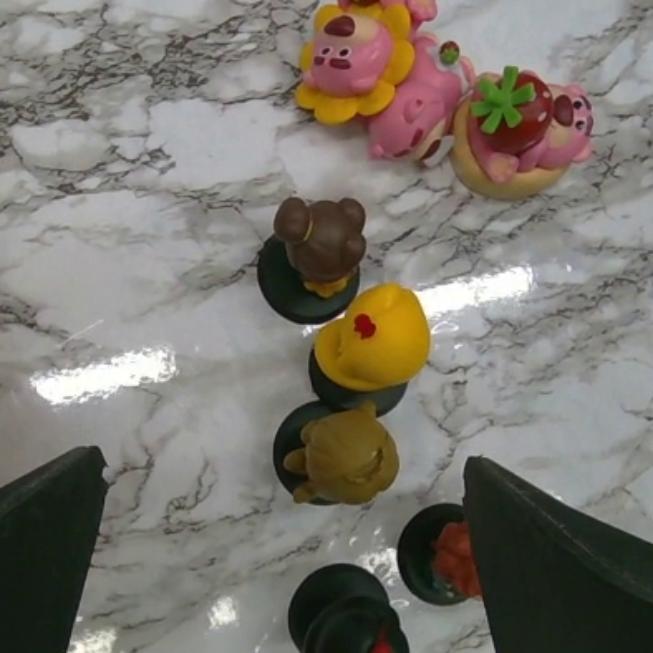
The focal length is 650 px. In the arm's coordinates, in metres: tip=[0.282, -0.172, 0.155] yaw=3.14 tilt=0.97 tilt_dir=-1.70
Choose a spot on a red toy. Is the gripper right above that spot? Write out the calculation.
Red toy: pixel (446, 557)
Spot straight below the gripper: (233, 459)
Error right in the picture ≈ 0.082 m
Error up in the picture ≈ -0.039 m
Picture right, in the arm's axes = (cos(yaw), sin(yaw)) = (cos(3.14), sin(3.14)) = (-1.000, 0.002)
Picture up, in the arm's axes = (-sin(yaw), cos(yaw)) = (-0.002, -1.000)
Move = error right × picture right + error up × picture up = 0.082 × (-1.000, 0.002) + (-0.039) × (-0.002, -1.000) = (-0.082, 0.039) m
New position = tip + move = (0.282, -0.172) + (-0.082, 0.039) = (0.200, -0.133) m
Length of the move = √((-0.082)² + 0.039²) = 0.091 m
Lined up (within 0.02 m)? 0.091 ≥ 0.02, so no
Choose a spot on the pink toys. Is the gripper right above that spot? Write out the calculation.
Pink toys: pixel (355, 55)
Spot straight below the gripper: (233, 459)
Error right in the picture ≈ 0.046 m
Error up in the picture ≈ 0.167 m
Picture right, in the arm's axes = (cos(yaw), sin(yaw)) = (cos(3.14), sin(3.14)) = (-1.000, 0.002)
Picture up, in the arm's axes = (-sin(yaw), cos(yaw)) = (-0.002, -1.000)
Move = error right × picture right + error up × picture up = 0.046 × (-1.000, 0.002) + 0.167 × (-0.002, -1.000) = (-0.046, -0.167) m
New position = tip + move = (0.282, -0.172) + (-0.046, -0.167) = (0.236, -0.339) m
Length of the move = √((-0.046)² + (-0.167)²) = 0.173 m
Lined up (within 0.02 m)? 0.173 ≥ 0.02, so no
